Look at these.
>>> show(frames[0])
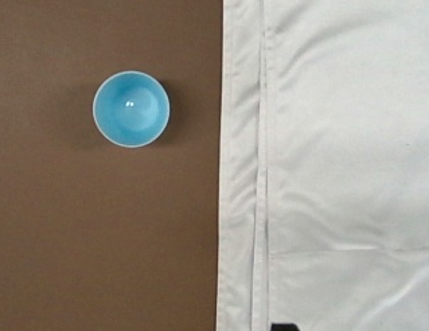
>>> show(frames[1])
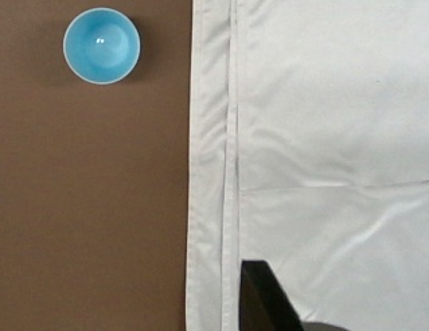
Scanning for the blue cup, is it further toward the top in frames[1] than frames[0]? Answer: yes
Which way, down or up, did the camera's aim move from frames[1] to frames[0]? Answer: up
